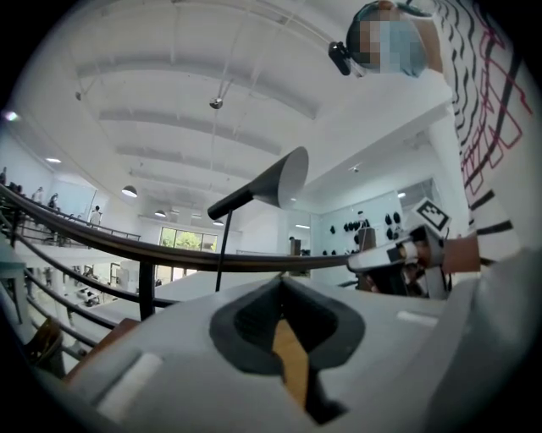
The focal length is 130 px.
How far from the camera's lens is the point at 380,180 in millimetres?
2754

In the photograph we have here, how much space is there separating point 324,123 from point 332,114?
0.224m

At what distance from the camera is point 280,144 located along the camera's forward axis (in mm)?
3465

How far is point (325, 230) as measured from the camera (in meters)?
4.325

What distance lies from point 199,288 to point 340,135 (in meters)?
3.145

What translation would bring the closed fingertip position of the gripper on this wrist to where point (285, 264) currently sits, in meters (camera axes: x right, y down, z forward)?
(0.042, 0.211, 0.549)

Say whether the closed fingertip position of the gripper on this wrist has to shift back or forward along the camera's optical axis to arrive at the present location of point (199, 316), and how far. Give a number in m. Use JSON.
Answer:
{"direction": "back", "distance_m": 0.038}

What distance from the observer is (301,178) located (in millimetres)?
342

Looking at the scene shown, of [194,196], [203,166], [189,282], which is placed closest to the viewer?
[189,282]

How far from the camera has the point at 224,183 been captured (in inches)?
203.70

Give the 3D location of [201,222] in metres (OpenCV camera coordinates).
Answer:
(-4.553, 0.460, 7.058)

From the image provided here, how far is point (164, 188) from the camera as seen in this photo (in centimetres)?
503.6

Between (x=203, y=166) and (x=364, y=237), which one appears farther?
(x=203, y=166)

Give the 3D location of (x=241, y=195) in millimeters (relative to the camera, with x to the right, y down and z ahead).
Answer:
(-92, -52, 330)

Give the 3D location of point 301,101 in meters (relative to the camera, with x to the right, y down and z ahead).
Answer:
(0.524, -2.357, 2.105)

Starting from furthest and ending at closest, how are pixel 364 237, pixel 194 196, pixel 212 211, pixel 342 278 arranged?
pixel 194 196 → pixel 342 278 → pixel 364 237 → pixel 212 211

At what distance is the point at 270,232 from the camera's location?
4.091m

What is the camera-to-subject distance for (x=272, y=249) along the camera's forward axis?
3.738 metres

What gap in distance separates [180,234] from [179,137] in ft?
19.222

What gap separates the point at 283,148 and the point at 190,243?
7.333 metres

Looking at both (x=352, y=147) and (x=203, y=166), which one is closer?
(x=352, y=147)

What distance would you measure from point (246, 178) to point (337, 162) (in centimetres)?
377.8

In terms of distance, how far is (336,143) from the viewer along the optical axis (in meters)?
1.779

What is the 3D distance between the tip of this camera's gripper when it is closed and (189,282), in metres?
2.235

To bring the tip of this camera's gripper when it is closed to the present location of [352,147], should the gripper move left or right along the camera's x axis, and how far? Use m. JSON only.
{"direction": "right", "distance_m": 1.040}

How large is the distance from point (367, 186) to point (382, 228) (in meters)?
1.250

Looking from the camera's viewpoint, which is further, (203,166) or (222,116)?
(203,166)
